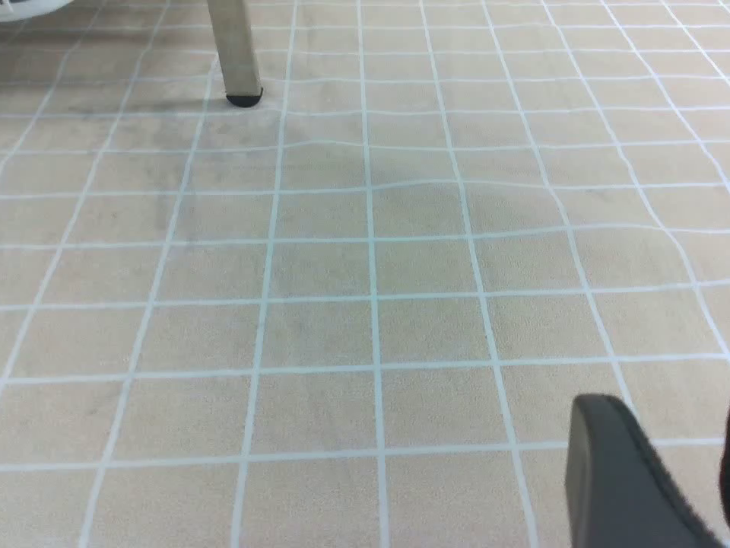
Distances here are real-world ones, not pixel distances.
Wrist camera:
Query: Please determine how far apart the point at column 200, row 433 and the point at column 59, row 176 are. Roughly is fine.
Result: 8 in
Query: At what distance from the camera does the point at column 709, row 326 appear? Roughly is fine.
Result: 11 in
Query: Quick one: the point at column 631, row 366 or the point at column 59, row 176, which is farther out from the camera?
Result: the point at column 59, row 176
